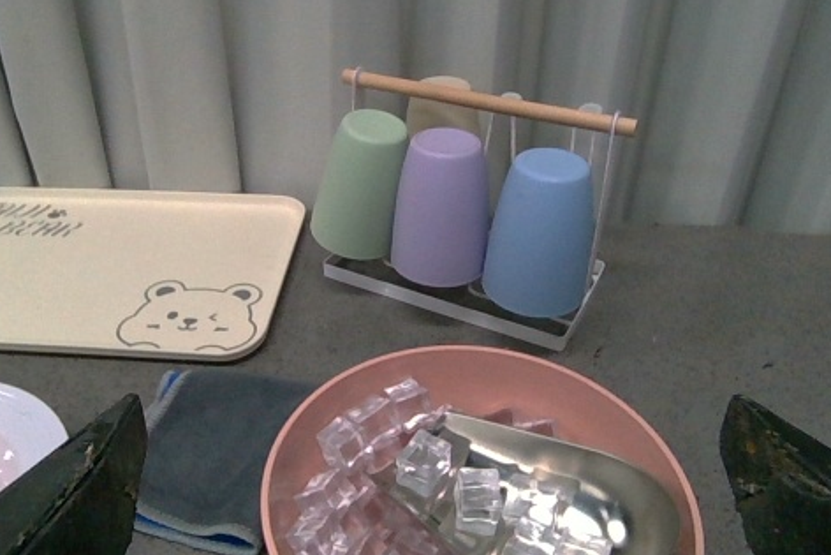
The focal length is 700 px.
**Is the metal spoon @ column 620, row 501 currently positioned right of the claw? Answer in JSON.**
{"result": true}

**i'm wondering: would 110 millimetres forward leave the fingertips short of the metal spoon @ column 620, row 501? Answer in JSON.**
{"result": true}

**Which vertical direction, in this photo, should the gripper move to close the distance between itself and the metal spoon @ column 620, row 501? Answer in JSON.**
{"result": "down"}

